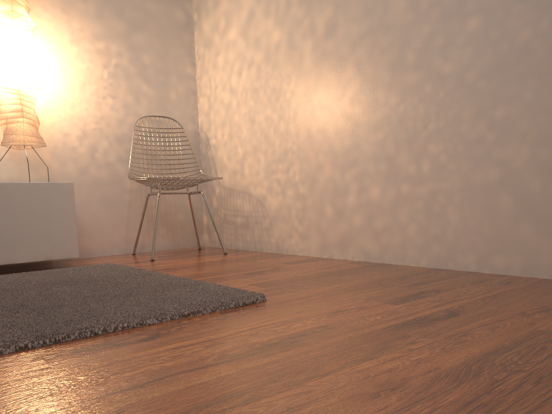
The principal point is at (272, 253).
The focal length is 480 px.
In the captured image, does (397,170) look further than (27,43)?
No

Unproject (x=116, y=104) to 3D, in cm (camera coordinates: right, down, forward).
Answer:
(-99, -95, 303)

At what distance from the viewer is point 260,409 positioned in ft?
2.30

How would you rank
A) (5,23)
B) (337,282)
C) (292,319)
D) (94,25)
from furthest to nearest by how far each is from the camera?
(94,25), (5,23), (337,282), (292,319)

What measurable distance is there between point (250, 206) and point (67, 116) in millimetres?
1219

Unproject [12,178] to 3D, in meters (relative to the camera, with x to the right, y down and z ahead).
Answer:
(-1.46, -0.42, 2.68)

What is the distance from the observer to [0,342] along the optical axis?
1.04 metres

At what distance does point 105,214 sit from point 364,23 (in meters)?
1.89

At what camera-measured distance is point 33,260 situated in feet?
7.73

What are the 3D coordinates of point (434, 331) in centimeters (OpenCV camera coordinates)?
(37, 18, 108)

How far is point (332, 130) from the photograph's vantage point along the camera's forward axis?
2422 millimetres

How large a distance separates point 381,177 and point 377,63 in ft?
1.68

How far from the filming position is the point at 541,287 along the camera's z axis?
1.54 metres

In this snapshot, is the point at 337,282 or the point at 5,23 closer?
the point at 337,282

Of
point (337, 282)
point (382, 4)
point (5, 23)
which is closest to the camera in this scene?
point (337, 282)

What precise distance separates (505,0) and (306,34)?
1.05m

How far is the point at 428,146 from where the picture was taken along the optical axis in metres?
2.01

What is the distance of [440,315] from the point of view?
122cm

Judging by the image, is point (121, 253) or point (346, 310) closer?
point (346, 310)

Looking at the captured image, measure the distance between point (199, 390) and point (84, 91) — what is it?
2.64 m

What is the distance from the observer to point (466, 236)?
191 cm

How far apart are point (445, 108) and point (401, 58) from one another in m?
0.33

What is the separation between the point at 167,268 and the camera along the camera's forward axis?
234 centimetres
